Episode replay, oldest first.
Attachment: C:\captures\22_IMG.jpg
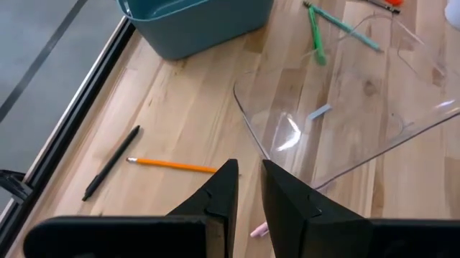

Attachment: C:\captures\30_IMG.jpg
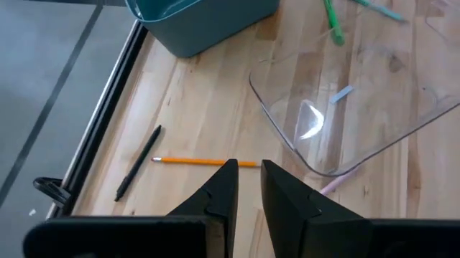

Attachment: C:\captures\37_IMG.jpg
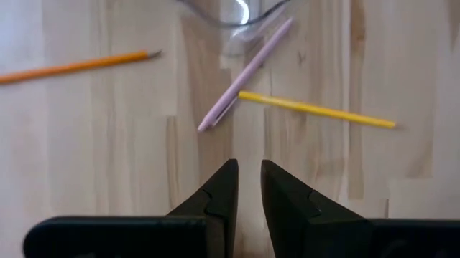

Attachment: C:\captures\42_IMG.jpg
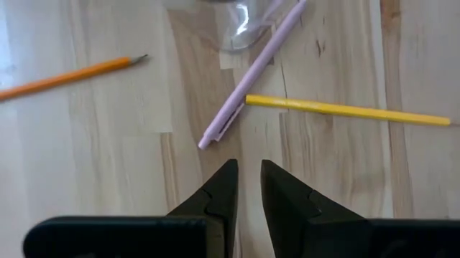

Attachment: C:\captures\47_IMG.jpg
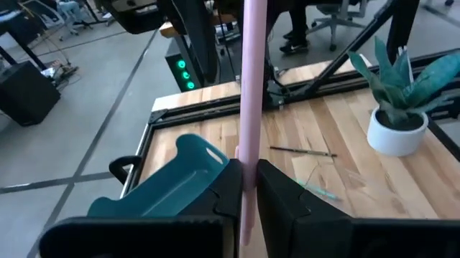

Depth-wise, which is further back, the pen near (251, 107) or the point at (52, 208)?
The point at (52, 208).
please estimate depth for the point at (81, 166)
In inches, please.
Roughly 86.1 inches.
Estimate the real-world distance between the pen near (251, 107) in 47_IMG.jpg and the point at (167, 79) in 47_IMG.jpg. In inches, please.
Roughly 121.0 inches.
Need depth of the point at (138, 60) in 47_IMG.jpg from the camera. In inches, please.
Roughly 144.5 inches.
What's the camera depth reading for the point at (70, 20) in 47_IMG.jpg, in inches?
Roughly 205.5 inches.
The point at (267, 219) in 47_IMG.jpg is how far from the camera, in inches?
Roughly 3.2 inches.
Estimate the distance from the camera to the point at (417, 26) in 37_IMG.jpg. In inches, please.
Roughly 9.3 inches.
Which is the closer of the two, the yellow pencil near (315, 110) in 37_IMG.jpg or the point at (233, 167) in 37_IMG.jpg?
The point at (233, 167) in 37_IMG.jpg.
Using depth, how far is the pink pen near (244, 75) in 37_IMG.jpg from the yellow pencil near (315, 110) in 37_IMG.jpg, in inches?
Roughly 3.2 inches.
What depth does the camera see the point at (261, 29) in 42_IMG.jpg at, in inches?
Roughly 7.5 inches.
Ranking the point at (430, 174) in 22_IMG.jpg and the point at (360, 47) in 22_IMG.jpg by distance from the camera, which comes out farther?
The point at (360, 47) in 22_IMG.jpg.
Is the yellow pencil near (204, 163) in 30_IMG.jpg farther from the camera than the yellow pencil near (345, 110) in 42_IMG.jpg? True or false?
True.
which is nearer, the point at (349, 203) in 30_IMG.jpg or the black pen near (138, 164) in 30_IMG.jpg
The point at (349, 203) in 30_IMG.jpg.
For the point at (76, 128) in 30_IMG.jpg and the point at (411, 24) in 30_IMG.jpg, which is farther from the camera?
The point at (76, 128) in 30_IMG.jpg.
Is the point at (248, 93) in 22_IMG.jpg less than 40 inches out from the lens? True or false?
True.
